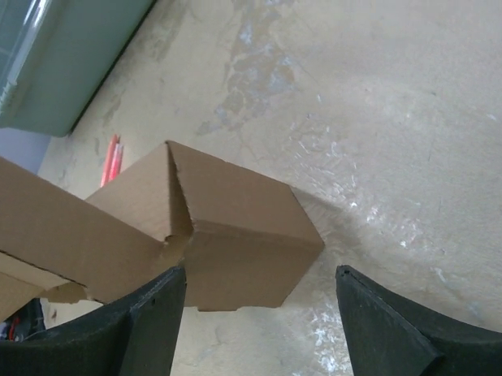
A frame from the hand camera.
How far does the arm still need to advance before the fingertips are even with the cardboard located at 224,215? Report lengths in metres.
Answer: Around 0.031 m forward.
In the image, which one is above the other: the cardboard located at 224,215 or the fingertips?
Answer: In the image, the cardboard located at 224,215 is above the fingertips.
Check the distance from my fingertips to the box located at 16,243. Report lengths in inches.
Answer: The gap is 3.5 in.
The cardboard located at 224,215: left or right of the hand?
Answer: Easy: left.
